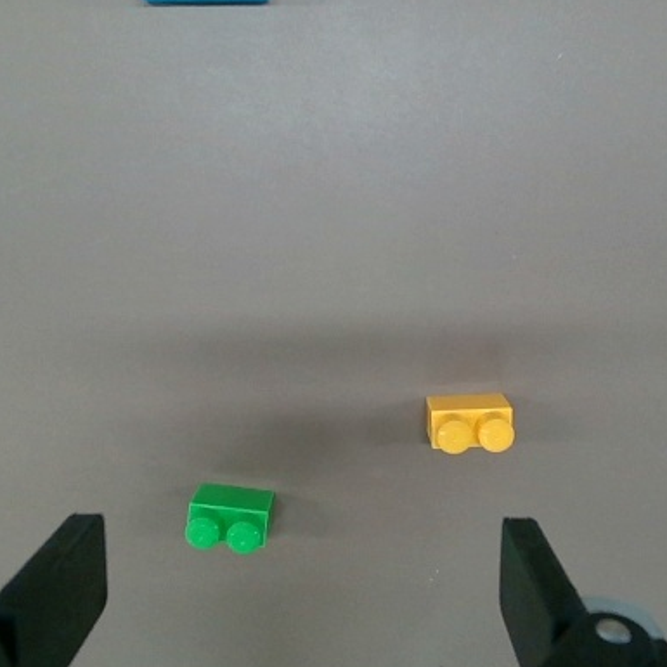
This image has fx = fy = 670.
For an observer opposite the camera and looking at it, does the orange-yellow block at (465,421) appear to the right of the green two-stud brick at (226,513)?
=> no
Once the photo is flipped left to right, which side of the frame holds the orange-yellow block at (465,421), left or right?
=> left
